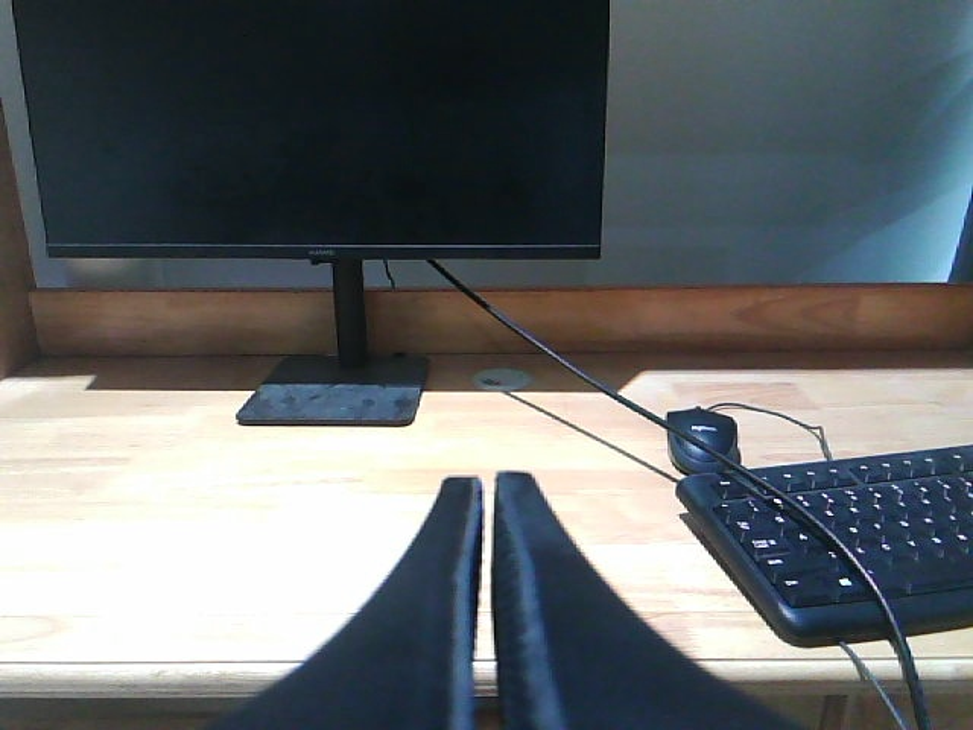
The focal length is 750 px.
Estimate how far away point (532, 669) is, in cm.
6.8
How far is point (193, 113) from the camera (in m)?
0.691
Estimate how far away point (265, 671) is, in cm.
43.1
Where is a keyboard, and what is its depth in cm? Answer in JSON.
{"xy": [852, 533], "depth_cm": 50.6}
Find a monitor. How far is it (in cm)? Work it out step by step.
Pixel: (312, 123)
Endpoints: (41, 212), (601, 212)
Span in pixels = 601 - 41 = 560 px
Physical span ≈ 53.0 cm
Depth = focal length · physical span / span in pixels = 750 · 53.0 / 560 = 71.0 cm
